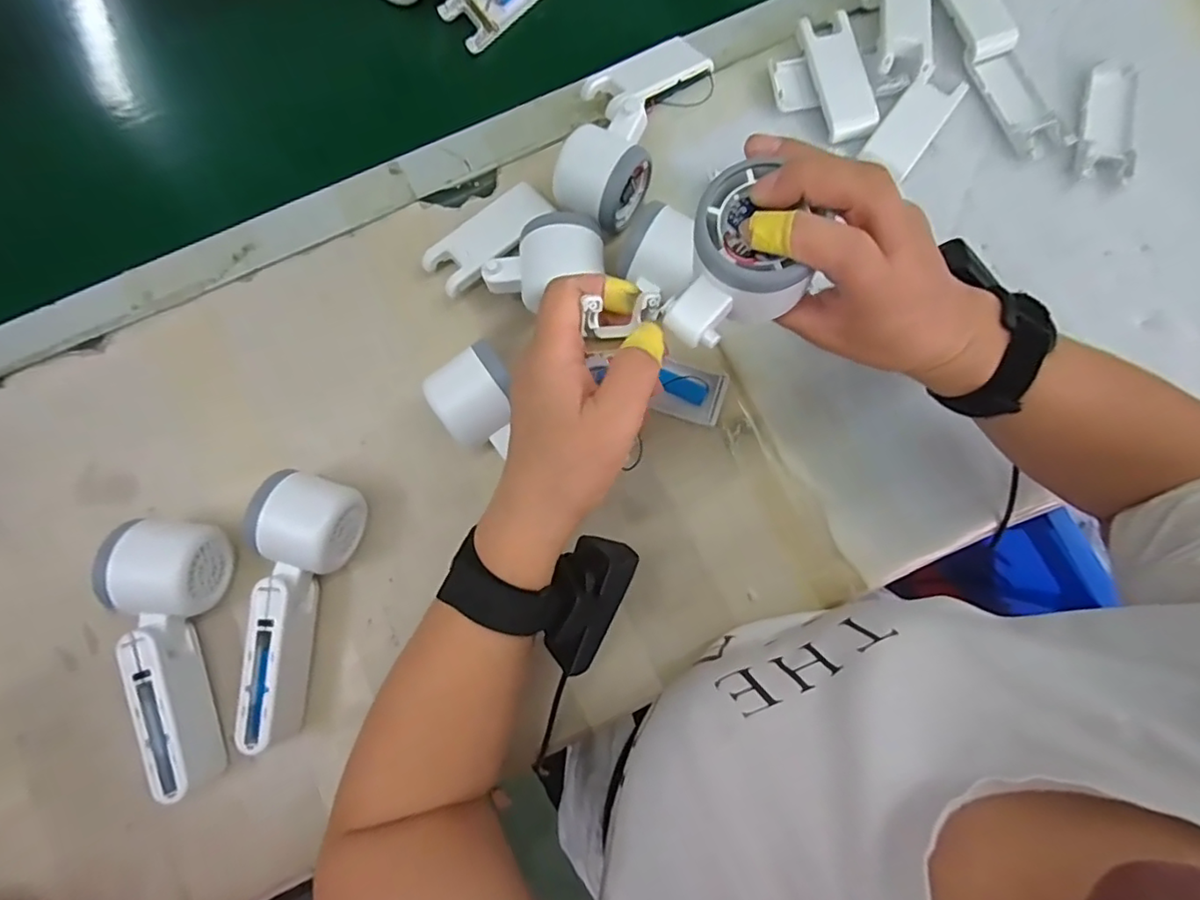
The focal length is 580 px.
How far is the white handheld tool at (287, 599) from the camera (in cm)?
37.9
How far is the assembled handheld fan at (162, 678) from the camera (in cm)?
36.8
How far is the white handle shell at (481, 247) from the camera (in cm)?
43.1
